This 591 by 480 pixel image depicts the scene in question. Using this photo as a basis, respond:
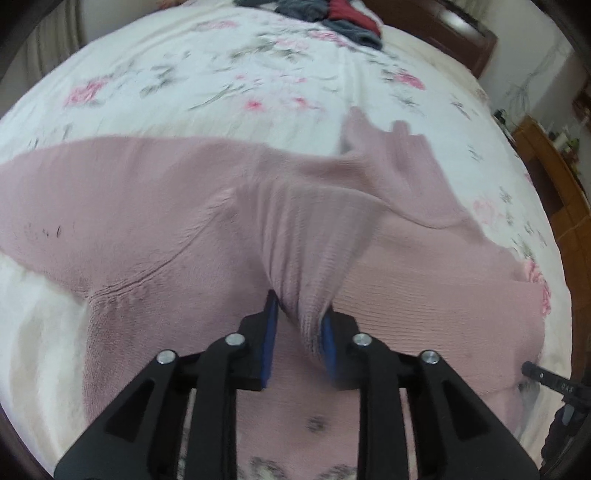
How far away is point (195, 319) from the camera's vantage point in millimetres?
122

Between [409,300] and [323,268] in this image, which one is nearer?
[323,268]

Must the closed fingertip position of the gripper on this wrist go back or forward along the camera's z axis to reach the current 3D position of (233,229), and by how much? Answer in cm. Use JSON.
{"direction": "forward", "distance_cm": 2.5}

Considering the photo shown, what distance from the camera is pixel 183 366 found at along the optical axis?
2.50 inches

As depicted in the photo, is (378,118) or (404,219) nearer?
(404,219)

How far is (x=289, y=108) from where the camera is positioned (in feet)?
0.791

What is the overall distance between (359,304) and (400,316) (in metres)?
0.037

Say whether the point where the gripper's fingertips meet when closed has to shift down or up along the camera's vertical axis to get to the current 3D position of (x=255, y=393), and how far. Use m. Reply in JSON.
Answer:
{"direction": "down", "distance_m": 0.056}

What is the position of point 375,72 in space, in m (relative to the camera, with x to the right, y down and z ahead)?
(0.183, -0.394, 0.391)

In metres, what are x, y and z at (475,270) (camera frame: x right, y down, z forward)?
(0.200, 0.031, 0.193)

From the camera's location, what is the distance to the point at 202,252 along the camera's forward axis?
0.141m

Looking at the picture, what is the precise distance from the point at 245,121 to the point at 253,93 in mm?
65

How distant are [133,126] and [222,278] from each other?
0.196 m

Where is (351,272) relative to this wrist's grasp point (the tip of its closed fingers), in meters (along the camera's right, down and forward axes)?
(0.041, -0.012, 0.035)

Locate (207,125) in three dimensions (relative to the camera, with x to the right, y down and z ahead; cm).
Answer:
(-9.0, -11.8, 19.5)

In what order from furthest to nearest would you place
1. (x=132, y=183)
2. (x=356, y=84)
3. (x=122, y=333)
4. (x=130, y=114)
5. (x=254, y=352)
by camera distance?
(x=356, y=84), (x=130, y=114), (x=132, y=183), (x=122, y=333), (x=254, y=352)

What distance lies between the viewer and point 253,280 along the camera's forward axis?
14.4 cm

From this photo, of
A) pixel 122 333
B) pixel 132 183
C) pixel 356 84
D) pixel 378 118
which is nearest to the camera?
pixel 122 333

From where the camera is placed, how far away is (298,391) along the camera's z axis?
0.117 meters

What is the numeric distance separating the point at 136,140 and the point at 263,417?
25.3 cm

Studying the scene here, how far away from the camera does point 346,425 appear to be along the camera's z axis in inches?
4.35

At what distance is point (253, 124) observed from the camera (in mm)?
212

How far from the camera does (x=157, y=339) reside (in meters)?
0.108

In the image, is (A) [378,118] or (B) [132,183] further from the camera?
(A) [378,118]

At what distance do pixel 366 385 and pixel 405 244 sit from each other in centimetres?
16.1

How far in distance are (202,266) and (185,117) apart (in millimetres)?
167

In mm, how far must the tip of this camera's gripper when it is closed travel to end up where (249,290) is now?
32
